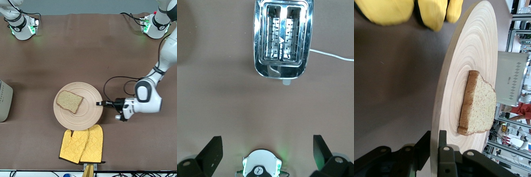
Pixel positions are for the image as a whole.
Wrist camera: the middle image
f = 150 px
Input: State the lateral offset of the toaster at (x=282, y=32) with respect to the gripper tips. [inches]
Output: For the toaster at (x=282, y=32): 1.0 in to the right.
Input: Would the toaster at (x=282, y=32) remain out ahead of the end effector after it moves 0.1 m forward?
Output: yes
